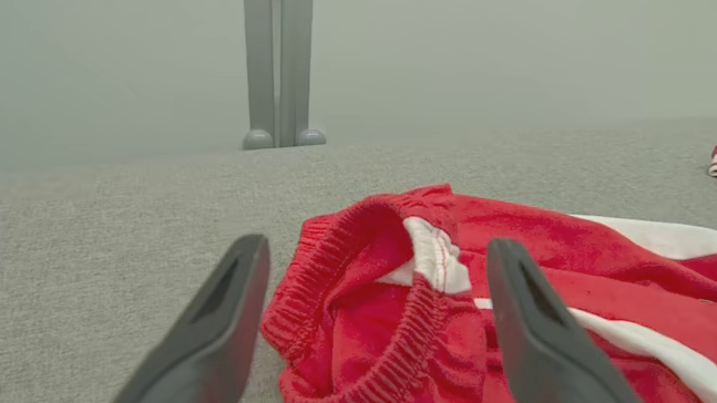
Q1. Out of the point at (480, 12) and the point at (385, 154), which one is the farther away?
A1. The point at (480, 12).

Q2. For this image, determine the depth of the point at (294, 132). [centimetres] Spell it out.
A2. Seventy-three centimetres.

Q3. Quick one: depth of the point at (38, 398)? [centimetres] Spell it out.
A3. Twenty-one centimetres.

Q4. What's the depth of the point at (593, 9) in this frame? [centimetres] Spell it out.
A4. Seventy-seven centimetres.

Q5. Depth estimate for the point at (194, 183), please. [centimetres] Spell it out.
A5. Thirty-six centimetres.

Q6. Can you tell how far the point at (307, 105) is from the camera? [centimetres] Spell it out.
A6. Seventy-two centimetres.

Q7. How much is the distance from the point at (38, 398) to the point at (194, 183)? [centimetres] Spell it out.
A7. Eighteen centimetres.

